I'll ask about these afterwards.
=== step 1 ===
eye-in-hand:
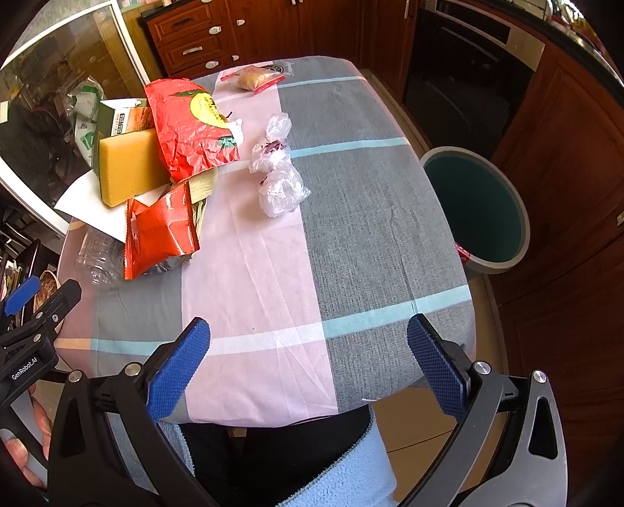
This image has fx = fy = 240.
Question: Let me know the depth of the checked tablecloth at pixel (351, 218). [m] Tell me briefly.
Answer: Estimated at 0.238m.

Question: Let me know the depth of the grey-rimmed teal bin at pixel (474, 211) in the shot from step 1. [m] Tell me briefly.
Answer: 0.417m from the camera.

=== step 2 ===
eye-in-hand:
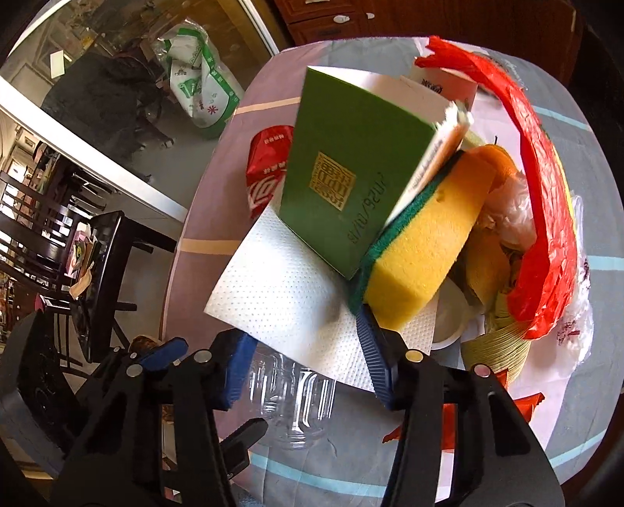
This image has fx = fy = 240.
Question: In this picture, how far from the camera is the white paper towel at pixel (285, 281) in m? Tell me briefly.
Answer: Maybe 0.121m.

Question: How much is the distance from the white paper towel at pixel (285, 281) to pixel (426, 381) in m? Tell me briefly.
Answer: Just about 0.082m.

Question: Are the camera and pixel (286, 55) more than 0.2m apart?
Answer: yep

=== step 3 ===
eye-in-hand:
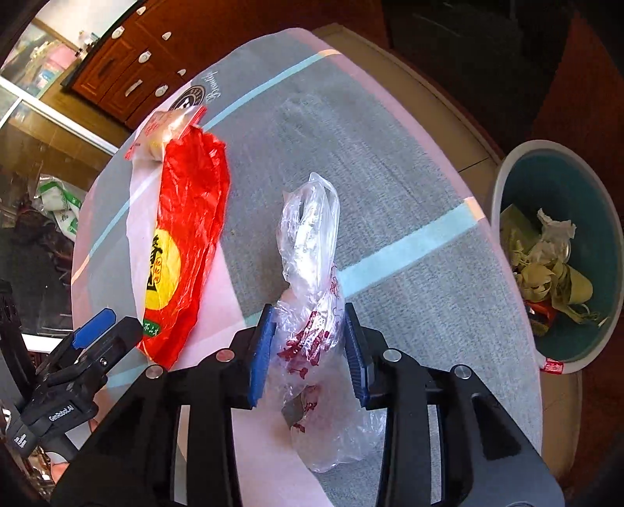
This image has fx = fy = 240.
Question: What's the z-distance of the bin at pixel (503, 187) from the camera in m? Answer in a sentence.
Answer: The depth is 0.151m.

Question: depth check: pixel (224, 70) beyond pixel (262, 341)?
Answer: yep

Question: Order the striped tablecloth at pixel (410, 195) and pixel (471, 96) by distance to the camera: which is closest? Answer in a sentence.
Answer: The striped tablecloth at pixel (410, 195) is nearer.

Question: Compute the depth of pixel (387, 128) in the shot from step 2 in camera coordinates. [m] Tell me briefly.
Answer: Close to 0.070m.

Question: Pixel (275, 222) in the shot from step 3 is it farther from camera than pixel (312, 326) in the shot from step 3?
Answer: yep

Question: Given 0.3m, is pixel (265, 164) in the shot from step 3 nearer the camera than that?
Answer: yep

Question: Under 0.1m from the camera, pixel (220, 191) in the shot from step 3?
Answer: nope

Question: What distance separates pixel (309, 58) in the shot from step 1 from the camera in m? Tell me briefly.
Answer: Looks like 0.430m.

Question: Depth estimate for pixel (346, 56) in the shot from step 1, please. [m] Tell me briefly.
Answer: Roughly 1.081m.

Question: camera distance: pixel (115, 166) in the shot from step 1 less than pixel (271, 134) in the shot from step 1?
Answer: yep

